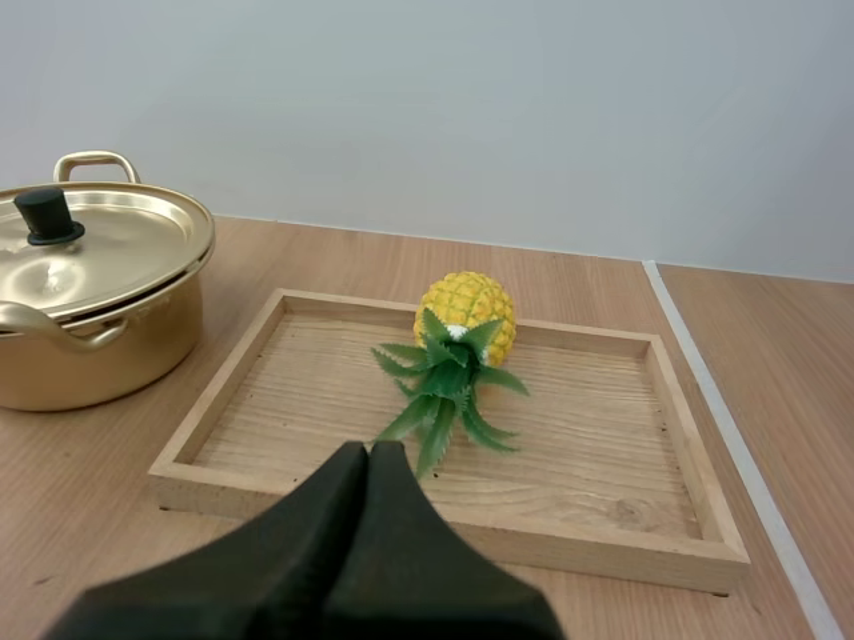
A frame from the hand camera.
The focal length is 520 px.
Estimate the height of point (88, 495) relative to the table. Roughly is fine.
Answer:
0 millimetres
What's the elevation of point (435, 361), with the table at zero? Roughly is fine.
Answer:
53 millimetres
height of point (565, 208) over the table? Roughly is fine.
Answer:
43 millimetres
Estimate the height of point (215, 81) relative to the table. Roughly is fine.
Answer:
122 millimetres
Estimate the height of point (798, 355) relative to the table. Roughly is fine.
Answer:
0 millimetres
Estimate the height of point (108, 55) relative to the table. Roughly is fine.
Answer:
135 millimetres
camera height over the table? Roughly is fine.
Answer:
220 millimetres
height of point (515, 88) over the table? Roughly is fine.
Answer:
137 millimetres
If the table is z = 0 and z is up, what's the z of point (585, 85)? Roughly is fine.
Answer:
144 millimetres
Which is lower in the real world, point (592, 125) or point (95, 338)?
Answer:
Point (95, 338)
